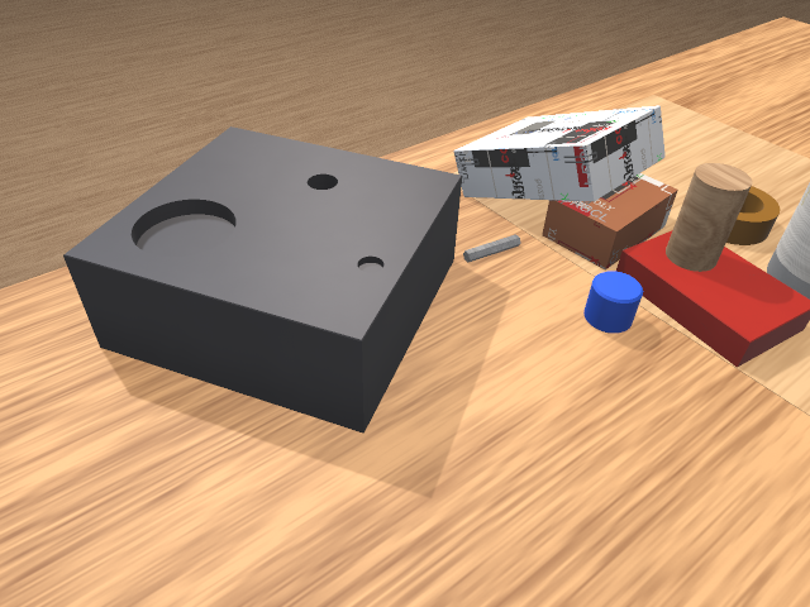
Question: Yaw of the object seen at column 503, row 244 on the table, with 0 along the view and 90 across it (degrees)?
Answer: 60

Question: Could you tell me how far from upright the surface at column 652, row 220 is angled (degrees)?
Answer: 0

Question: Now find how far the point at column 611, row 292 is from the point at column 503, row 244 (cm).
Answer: 9

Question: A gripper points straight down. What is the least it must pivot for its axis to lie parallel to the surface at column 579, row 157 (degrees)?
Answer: 0

